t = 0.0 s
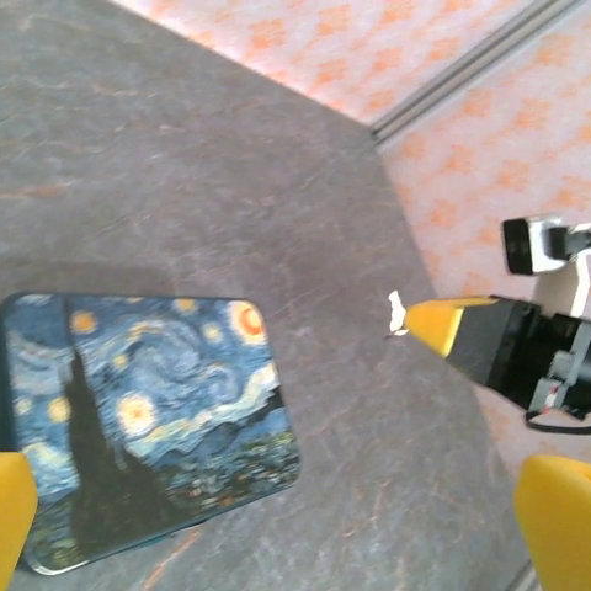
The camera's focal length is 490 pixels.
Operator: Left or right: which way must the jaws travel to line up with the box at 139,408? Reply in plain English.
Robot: For the box at 139,408, it's left.
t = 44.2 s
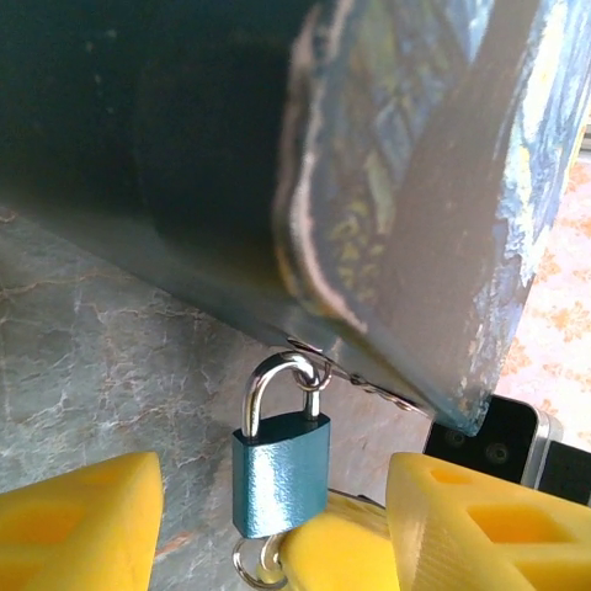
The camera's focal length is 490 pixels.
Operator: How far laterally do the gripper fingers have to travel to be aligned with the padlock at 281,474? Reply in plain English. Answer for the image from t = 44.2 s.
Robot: Something like 0.2 centimeters to the right.
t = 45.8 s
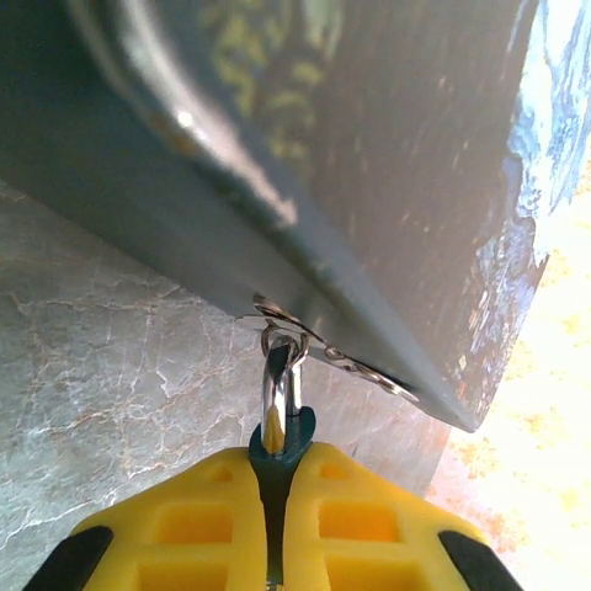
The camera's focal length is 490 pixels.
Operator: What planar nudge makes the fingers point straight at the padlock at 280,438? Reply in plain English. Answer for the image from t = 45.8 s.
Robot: Adjust 0.1 centimeters to the right and 1.4 centimeters up.
